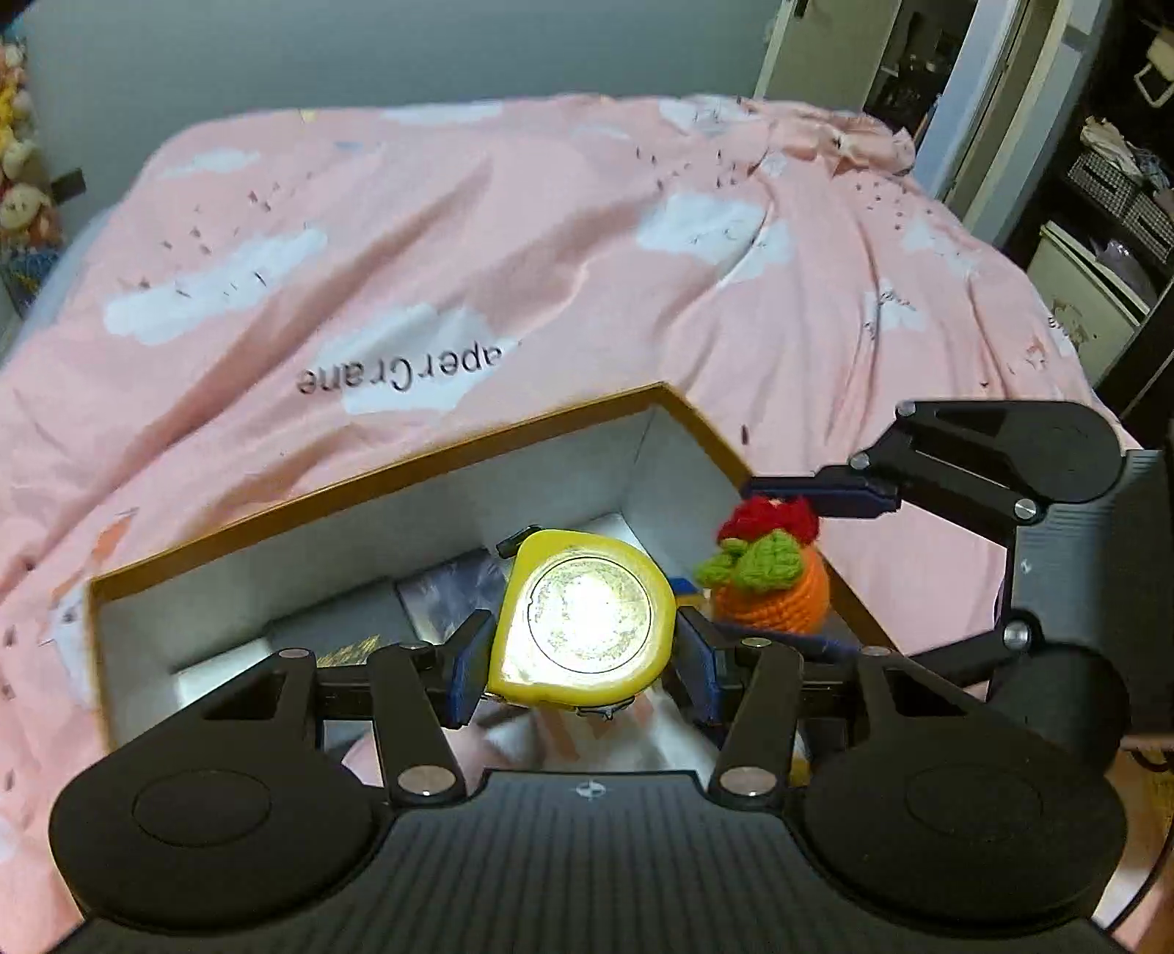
the depth at the yellow tape measure? In mm, please. Answer: 137 mm
How wide is the yellow tape measure where the fingers would close on it? In mm, please. Answer: 45 mm
the open box vs the pink cloud blanket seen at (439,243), which is further away Answer: the pink cloud blanket
